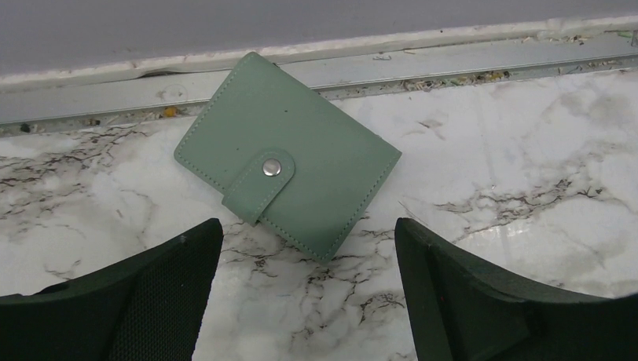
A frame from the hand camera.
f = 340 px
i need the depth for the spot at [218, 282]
The camera is 19.2 centimetres from the spot at [218, 282].
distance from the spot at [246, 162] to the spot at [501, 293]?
I get 14.3 centimetres.
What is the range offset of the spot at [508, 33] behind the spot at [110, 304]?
15.4 centimetres more distance.
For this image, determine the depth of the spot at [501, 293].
Roughly 6.7 centimetres.
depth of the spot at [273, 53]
Somewhere near 21.5 centimetres.
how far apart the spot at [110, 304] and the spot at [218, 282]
approx 12.6 centimetres
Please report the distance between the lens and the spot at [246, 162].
That's 18.4 centimetres.
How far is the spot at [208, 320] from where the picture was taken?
18.9 centimetres.
